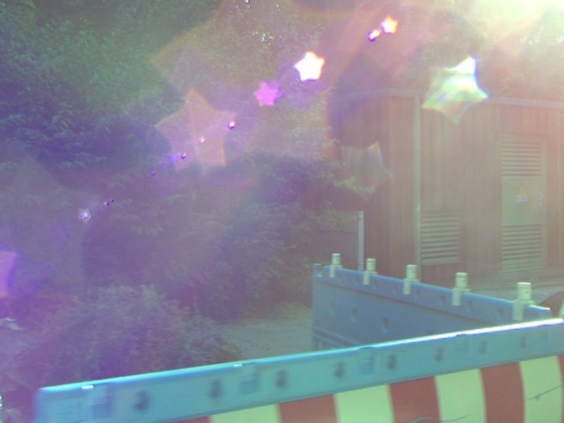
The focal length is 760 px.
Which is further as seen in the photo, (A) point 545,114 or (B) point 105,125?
(A) point 545,114

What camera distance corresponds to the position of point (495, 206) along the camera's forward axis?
13.6 m

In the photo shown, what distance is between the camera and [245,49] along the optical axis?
34.8 ft

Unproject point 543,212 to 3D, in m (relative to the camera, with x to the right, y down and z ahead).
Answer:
(4.44, 0.00, 14.50)

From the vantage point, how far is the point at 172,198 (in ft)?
28.4

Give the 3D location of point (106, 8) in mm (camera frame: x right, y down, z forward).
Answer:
(-2601, -2902, 10942)

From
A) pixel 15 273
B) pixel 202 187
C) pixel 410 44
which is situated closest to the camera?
pixel 15 273

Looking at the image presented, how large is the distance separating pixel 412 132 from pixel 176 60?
4.21 m

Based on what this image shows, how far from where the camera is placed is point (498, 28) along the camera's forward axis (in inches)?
1140

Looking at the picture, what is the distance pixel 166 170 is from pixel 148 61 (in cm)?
172

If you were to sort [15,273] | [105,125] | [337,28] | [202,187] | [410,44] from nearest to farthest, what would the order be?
[15,273] → [105,125] → [202,187] → [410,44] → [337,28]

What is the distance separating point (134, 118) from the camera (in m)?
8.05

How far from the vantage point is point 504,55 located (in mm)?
29532

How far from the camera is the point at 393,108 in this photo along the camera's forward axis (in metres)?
11.6

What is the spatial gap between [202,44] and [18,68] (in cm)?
320

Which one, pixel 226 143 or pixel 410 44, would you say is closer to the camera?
pixel 226 143

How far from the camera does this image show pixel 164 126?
9.05m

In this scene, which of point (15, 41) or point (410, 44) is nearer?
point (15, 41)

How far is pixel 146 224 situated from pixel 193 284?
88cm

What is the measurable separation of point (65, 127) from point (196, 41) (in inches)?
92.5

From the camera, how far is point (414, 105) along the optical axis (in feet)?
39.2

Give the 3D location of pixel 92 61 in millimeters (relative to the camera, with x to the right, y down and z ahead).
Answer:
(-2166, -1661, 8447)

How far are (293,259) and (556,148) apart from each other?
7306 millimetres
